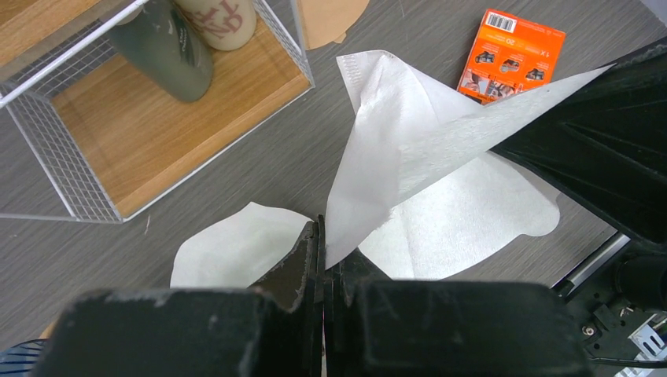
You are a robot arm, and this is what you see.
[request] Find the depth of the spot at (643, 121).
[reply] 10.9 centimeters
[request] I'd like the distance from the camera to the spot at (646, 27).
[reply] 43.1 centimeters
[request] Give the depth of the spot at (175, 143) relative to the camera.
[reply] 42.9 centimeters
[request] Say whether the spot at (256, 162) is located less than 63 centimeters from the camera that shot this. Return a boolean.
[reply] true
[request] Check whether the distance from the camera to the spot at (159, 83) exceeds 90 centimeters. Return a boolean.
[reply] false
